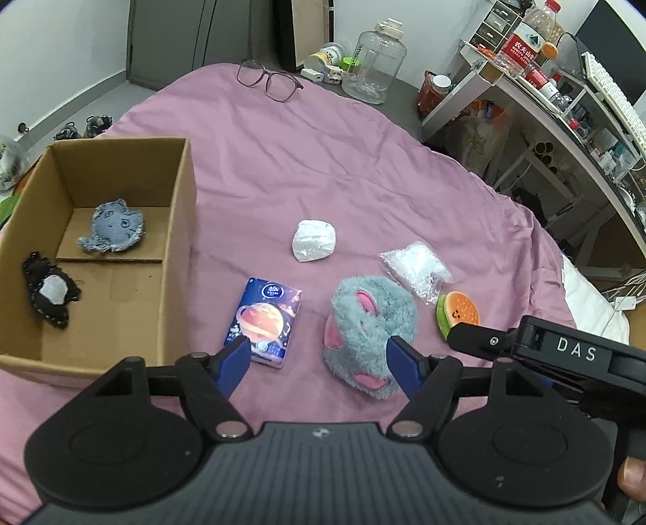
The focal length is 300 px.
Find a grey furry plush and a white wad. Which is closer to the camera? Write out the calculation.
Grey furry plush: at (369, 323), depth ≈ 22.7 cm
White wad: at (313, 241), depth ≈ 30.6 cm
Compare the depths: 22.7 < 30.6
Closer: grey furry plush
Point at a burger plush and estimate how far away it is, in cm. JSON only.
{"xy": [458, 313], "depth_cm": 29.4}
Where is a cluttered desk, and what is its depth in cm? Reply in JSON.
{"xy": [545, 105], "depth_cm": 41.5}
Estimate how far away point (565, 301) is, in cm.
44.8
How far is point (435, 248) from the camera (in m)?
0.383
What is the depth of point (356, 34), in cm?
78.6
